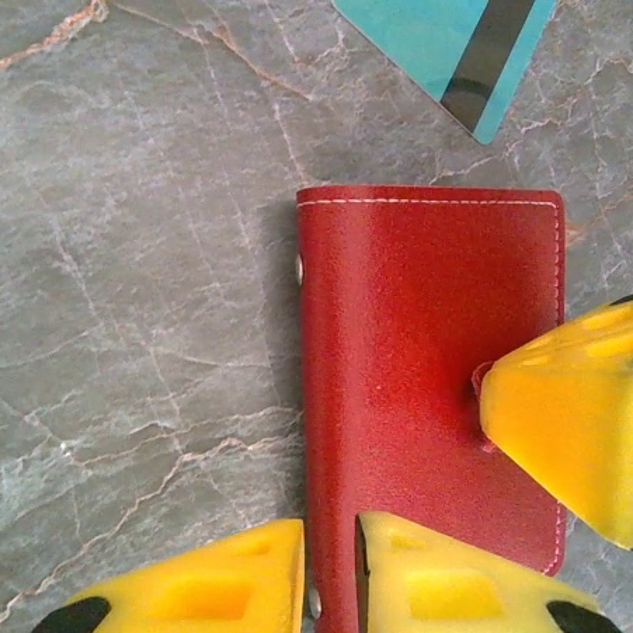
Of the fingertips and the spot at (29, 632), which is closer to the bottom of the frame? The spot at (29, 632).
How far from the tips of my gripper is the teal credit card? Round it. 12 cm.
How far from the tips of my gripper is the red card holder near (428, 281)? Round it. 6 cm.
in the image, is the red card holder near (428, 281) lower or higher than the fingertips Higher.
